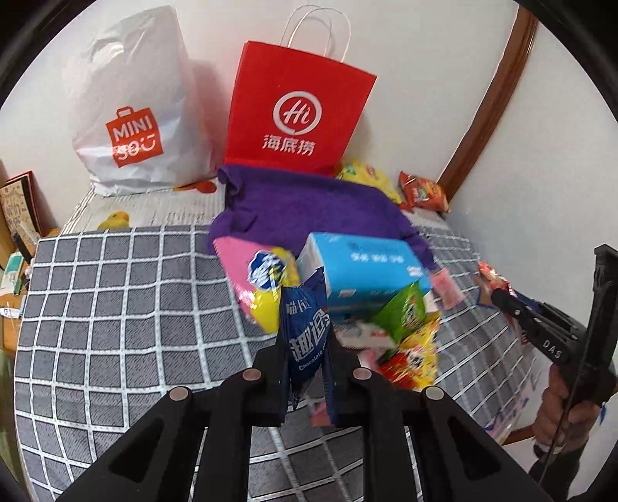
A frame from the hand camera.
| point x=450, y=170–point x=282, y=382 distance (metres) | 0.829 |
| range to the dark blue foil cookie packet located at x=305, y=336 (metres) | 0.093 |
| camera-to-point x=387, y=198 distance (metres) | 0.479 |
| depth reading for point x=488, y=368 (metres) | 0.270 |
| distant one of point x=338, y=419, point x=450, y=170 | point x=450, y=170 |
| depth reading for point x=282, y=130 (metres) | 0.366 |
